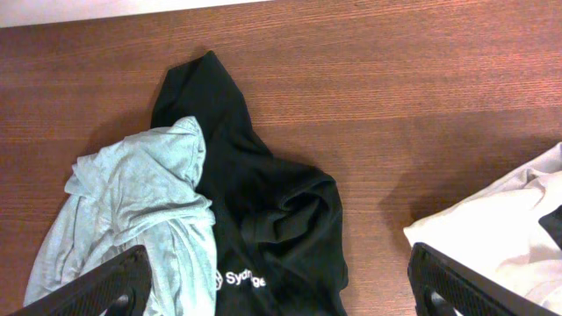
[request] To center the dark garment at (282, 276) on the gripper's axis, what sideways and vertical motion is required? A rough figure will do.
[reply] 0cm to the right, then 16cm down
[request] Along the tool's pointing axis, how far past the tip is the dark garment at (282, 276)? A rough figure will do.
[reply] 14cm
